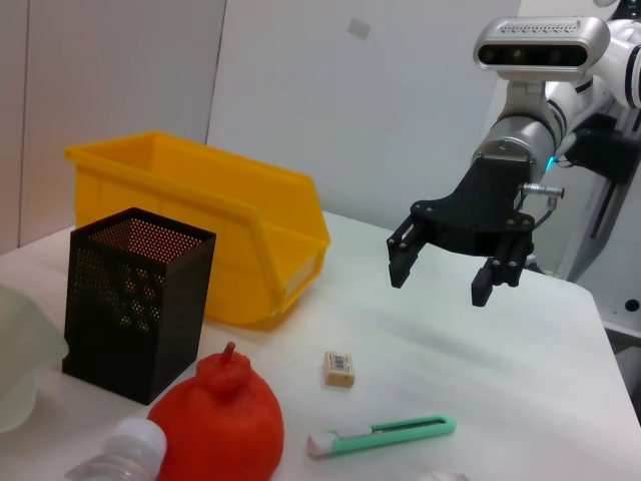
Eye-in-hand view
(1) Which object, the spot at (441, 381) or the spot at (133, 392), has more distance to the camera?
Solution: The more distant is the spot at (441, 381).
(2) The spot at (274, 99) or the spot at (325, 357), farther from camera?
Solution: It's the spot at (274, 99).
(3) Can you tell how far the spot at (268, 116) is from the camera (millimeters)?
Solution: Roughly 920 mm.
(4) What distance separates the spot at (266, 275) from the camera (millimeters)?
Solution: The depth is 505 mm.
(5) please estimate depth for the spot at (447, 233)
Use millimeters.
Solution: Estimated at 466 mm.
(6) How far apart are the spot at (274, 99) and the spot at (133, 392) in real space, point to point (millimeters)?
Solution: About 583 mm apart.
